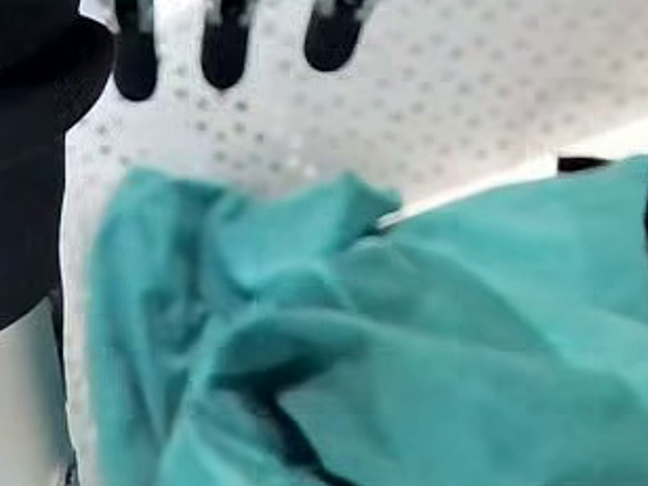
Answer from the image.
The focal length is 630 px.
Question: Is the point at <123, 215> at less than 0.1 m from the camera?
Answer: no

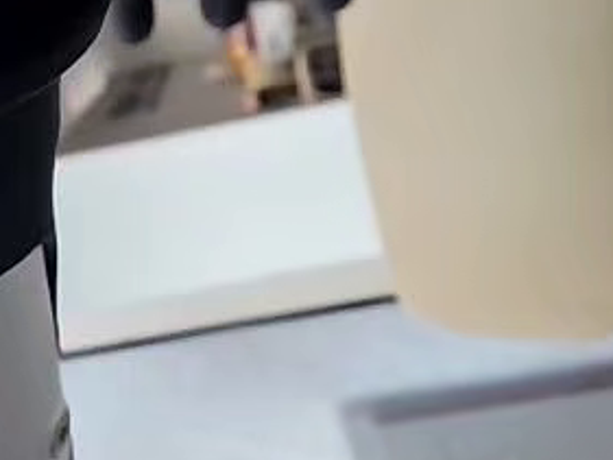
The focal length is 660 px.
Question: Is the point at <502, 197> at less than 0.3 m from the camera?
Answer: no

